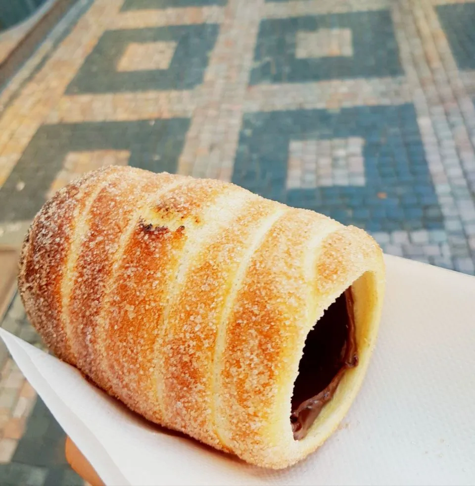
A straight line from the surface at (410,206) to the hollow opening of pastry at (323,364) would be 12.5 centimeters long.
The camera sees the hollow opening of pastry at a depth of 20.8 centimeters.
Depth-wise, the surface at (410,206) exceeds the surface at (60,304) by 10.3 centimeters.
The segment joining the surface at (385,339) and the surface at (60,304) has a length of 9.5 centimeters.
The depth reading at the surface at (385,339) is 20.7 centimeters.
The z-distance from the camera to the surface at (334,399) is 20.2 centimeters.
